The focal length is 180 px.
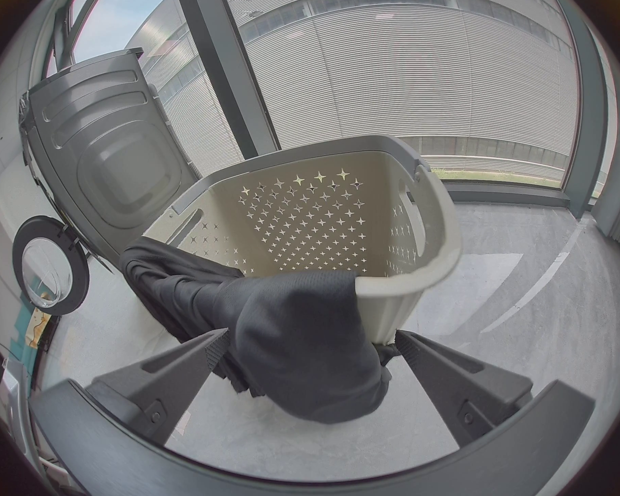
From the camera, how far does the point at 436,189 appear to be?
10.7 cm

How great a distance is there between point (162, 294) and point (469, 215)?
84.4 cm

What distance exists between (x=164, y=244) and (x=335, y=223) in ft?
1.039

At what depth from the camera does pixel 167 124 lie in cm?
39.0

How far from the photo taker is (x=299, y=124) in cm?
58.9

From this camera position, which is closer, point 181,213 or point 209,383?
point 181,213

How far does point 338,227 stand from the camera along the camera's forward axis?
1.207ft

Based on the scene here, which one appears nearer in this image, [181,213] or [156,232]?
[156,232]

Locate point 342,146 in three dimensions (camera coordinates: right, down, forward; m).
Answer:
(0.051, -0.156, 0.248)

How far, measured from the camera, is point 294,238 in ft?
1.390

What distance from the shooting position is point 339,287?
0.247 feet

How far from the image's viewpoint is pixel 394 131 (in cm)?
52.7

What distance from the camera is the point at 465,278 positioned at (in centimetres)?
37.9

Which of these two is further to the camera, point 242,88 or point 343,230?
point 242,88

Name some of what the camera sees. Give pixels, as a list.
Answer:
- dark cloth [302, 348]

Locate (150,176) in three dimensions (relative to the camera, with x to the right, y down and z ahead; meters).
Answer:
(-0.451, -0.199, 0.370)

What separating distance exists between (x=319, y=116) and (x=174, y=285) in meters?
0.677

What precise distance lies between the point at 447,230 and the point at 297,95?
27.12 inches
